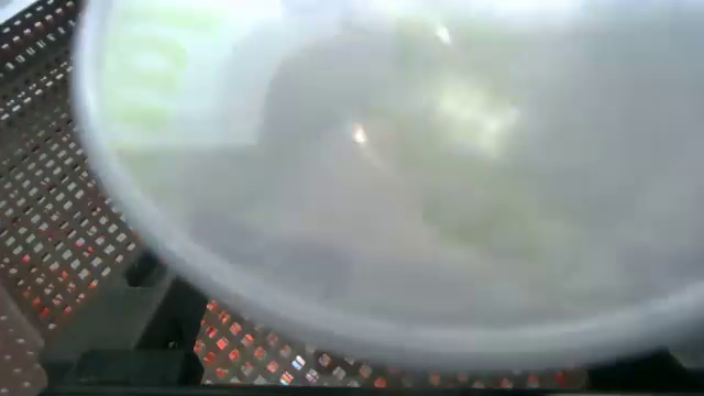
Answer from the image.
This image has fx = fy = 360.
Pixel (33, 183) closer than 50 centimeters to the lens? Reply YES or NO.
YES
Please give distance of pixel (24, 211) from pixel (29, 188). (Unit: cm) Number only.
2.0
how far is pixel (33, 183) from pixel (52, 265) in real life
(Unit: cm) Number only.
7.5
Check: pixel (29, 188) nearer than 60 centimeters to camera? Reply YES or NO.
YES
